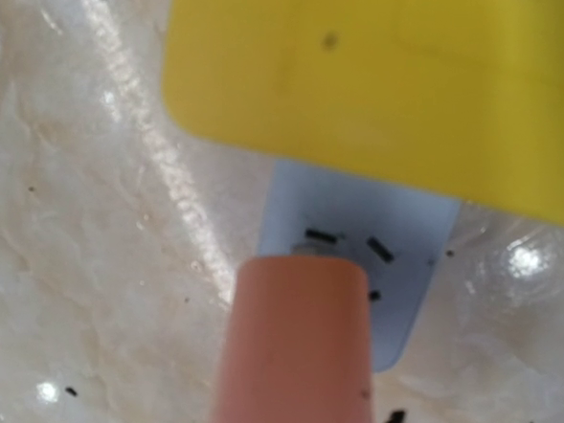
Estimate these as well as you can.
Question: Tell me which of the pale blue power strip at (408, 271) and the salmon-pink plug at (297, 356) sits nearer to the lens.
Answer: salmon-pink plug

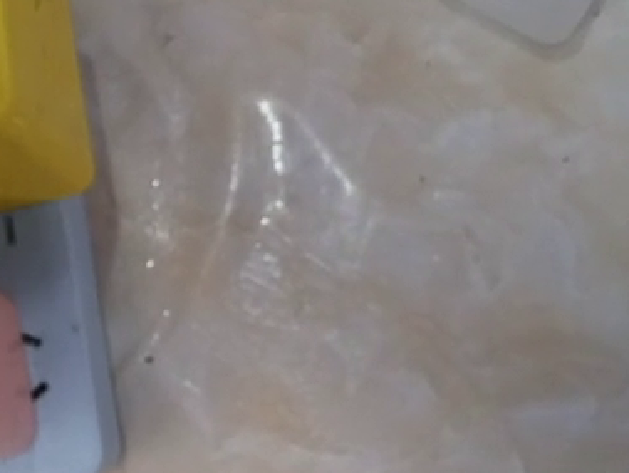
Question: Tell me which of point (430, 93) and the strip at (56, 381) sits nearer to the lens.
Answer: strip at (56, 381)

